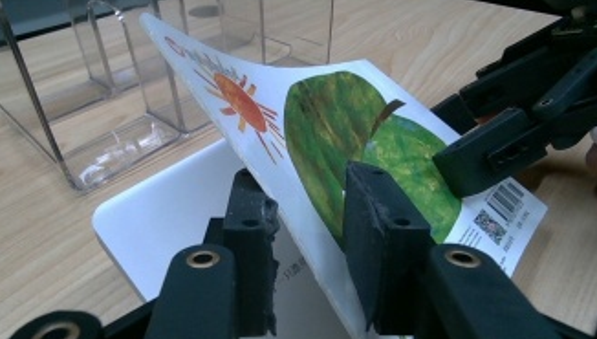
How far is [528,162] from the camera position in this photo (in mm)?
179

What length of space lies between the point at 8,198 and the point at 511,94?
300 millimetres

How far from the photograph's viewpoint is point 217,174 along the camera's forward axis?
6.44 inches

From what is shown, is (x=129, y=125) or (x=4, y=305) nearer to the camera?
(x=4, y=305)

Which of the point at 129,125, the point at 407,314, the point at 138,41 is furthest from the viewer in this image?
the point at 129,125

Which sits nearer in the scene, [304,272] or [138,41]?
[304,272]

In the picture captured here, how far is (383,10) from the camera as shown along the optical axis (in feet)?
1.651

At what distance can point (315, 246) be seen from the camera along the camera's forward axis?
9.9cm

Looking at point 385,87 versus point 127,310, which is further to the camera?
point 385,87

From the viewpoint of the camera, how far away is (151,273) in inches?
4.84

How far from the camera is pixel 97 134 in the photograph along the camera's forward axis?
0.283 m

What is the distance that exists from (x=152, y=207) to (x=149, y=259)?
2.2cm

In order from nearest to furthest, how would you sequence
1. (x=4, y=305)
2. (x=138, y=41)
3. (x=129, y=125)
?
(x=4, y=305)
(x=138, y=41)
(x=129, y=125)

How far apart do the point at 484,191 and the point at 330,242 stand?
123mm

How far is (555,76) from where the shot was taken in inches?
8.57

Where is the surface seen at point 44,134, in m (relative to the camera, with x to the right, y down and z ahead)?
(-0.134, -0.018, 0.200)

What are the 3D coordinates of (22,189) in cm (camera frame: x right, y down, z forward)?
(-17.2, 1.3, 23.5)

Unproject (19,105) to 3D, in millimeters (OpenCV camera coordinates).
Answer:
(-161, -37, 217)

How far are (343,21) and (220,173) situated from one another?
0.363m

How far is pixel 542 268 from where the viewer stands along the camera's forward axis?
0.658ft

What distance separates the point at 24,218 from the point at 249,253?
203 mm

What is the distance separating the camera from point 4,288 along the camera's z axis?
0.591 ft

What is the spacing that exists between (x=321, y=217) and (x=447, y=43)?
365 mm
